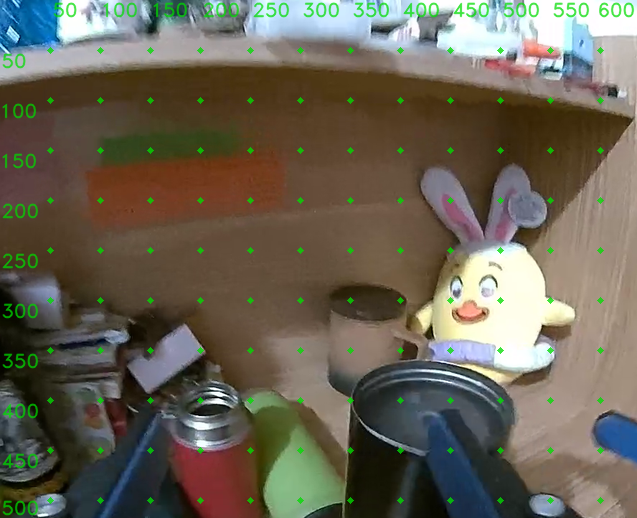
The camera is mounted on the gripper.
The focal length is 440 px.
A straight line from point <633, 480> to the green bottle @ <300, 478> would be thirty-six centimetres long.
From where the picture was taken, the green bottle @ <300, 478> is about thirty centimetres away.
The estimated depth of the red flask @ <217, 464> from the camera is twenty-seven centimetres.
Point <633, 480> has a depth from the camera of thirty-three centimetres.
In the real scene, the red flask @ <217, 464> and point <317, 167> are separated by thirty-three centimetres, point to point.
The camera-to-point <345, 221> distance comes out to fifty-two centimetres.
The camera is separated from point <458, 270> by fifty-two centimetres.
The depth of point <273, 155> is forty-seven centimetres.
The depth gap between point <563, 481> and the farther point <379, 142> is sixteen centimetres.
